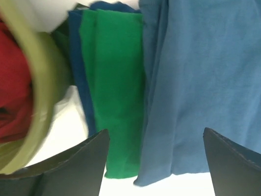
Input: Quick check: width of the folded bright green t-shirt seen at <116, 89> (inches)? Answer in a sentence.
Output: The folded bright green t-shirt seen at <116, 89> measures 2.2in across.
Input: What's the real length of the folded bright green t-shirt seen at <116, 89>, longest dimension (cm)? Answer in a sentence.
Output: Lengthwise, the folded bright green t-shirt seen at <116, 89> comes in at around 18.8cm.
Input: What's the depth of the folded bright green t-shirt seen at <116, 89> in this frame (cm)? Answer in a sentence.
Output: From where the picture was taken, the folded bright green t-shirt seen at <116, 89> is about 19.1cm away.
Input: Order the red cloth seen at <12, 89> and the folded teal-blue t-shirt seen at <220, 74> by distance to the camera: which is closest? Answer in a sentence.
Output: Looking at the red cloth seen at <12, 89> and the folded teal-blue t-shirt seen at <220, 74>, what sits nearer the lens is the red cloth.
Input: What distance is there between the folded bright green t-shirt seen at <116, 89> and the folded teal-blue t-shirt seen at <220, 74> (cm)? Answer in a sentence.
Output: Taking depth into account, the folded bright green t-shirt seen at <116, 89> and the folded teal-blue t-shirt seen at <220, 74> are 10.7cm apart.
